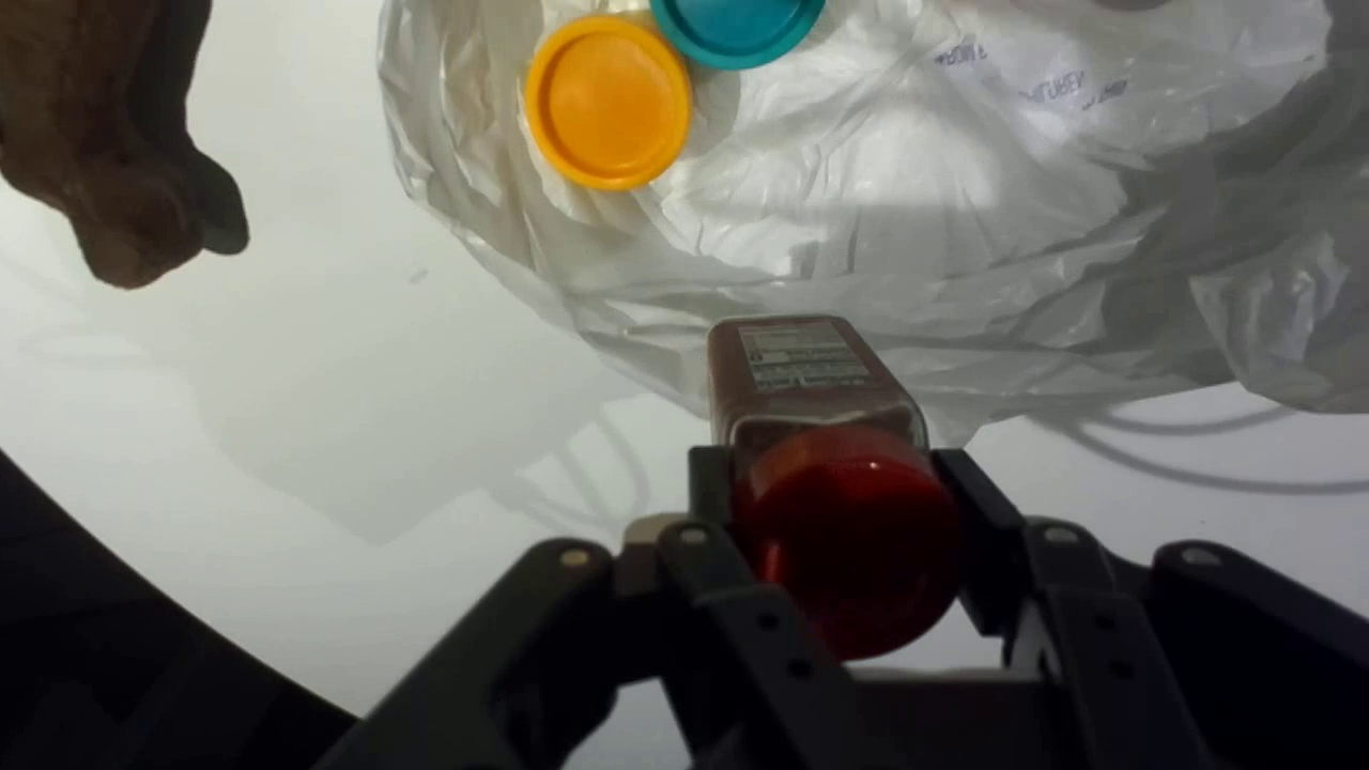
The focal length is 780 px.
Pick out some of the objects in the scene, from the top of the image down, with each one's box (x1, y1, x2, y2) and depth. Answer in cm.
1. white plastic bag: [380, 0, 1369, 443]; 28.7 cm
2. brown wooden figurine: [0, 0, 247, 289]; 26.9 cm
3. yellow plastic lid: [525, 15, 691, 190]; 24.1 cm

